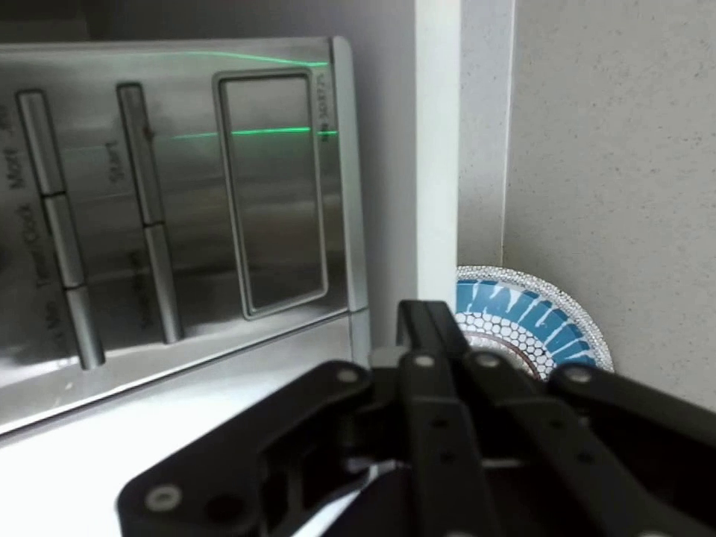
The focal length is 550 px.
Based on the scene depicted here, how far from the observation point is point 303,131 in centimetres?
15.8

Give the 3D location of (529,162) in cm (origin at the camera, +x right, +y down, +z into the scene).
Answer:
(22.6, -14.0, 74.6)

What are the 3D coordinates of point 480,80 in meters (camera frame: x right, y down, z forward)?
(0.153, -0.236, 0.700)

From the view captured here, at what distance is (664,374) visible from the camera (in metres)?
0.671

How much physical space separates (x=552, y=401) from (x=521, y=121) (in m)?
0.695

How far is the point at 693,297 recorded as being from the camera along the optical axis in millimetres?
626

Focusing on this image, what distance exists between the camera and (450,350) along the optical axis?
133mm

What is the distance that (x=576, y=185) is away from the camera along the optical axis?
2.303 feet

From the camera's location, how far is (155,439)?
5.99 inches

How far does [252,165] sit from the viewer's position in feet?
0.494

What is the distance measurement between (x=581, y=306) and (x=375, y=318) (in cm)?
59.9

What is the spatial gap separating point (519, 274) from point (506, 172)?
0.191 m

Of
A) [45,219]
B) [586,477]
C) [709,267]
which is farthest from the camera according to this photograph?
[709,267]

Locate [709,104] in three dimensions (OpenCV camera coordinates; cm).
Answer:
(34.7, -16.3, 57.0)

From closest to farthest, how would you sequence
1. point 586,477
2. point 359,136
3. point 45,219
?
point 586,477 < point 45,219 < point 359,136

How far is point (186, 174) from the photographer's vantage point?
5.50 inches

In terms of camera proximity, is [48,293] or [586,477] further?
[48,293]

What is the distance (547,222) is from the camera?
0.747m

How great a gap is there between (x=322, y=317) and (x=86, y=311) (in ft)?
0.240

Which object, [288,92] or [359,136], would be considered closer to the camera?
[288,92]

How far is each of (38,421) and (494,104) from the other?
696mm

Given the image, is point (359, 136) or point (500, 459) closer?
point (500, 459)

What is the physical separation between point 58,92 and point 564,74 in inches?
26.51
